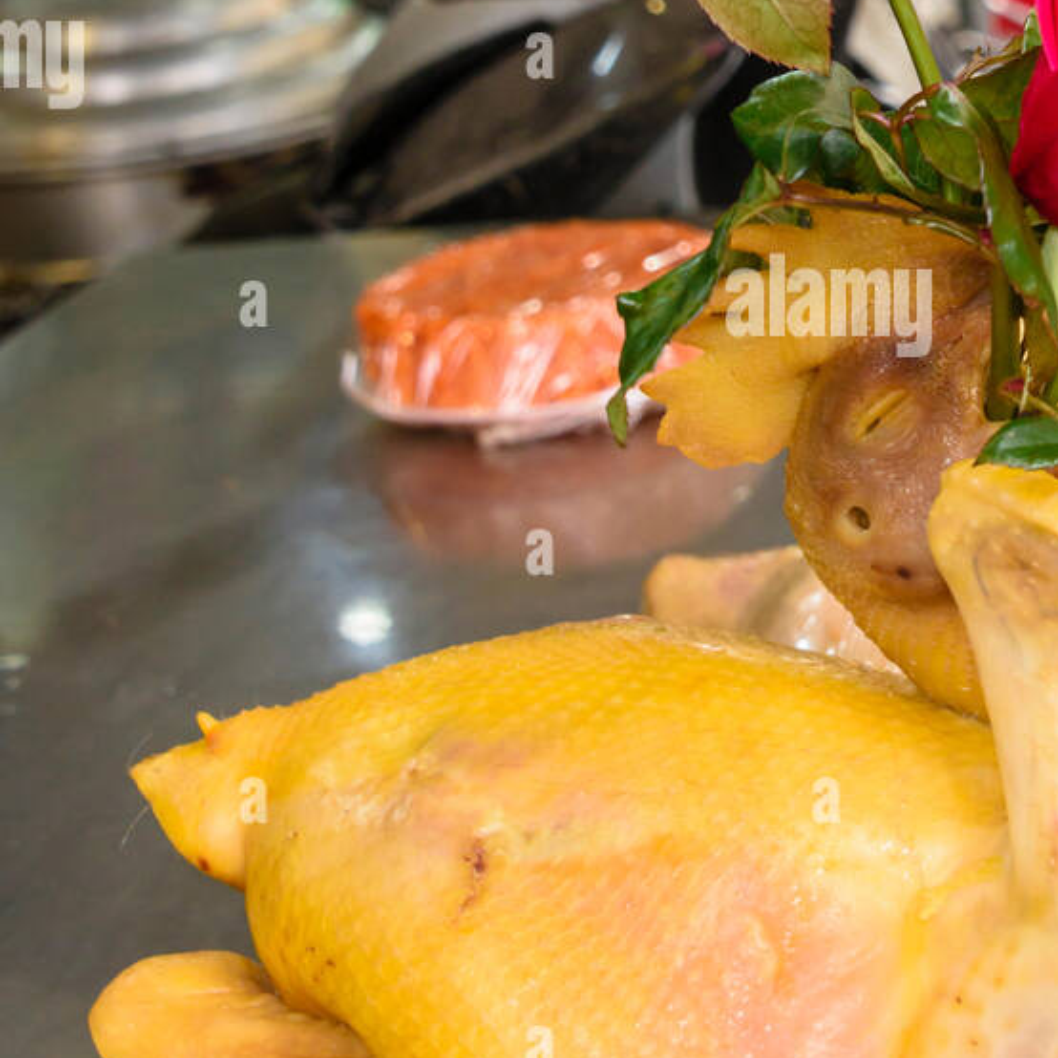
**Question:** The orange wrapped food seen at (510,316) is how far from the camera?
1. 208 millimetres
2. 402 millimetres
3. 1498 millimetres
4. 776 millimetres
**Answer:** 3. 1498 millimetres

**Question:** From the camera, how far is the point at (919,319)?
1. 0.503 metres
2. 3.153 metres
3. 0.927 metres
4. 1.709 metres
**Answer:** 3. 0.927 metres

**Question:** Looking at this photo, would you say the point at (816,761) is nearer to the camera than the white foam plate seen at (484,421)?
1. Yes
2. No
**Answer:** 1. Yes

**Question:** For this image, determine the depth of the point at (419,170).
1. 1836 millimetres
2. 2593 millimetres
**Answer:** 1. 1836 millimetres

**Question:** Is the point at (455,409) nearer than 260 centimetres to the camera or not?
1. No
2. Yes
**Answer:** 2. Yes

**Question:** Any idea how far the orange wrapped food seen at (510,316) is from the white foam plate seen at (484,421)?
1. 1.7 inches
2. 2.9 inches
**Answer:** 1. 1.7 inches

